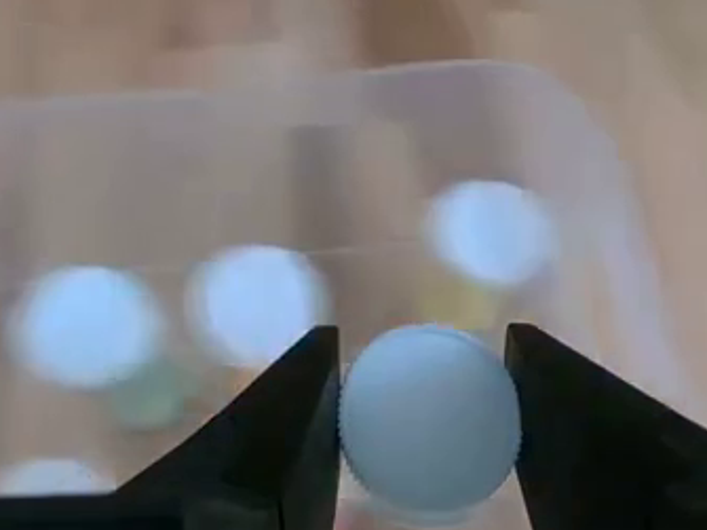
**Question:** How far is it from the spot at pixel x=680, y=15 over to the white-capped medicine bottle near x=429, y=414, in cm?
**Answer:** They're about 24.9 cm apart.

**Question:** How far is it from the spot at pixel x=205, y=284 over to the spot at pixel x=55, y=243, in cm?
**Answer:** They're about 9.7 cm apart.

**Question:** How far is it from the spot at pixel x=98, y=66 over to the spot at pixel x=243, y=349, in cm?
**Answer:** They're about 15.7 cm apart.

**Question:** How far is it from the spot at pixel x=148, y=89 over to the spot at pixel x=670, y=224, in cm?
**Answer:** They're about 19.2 cm apart.

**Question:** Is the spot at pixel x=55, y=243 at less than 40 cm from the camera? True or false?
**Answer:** True.

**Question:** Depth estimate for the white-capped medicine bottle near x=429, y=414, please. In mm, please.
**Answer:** I'd say 90 mm.

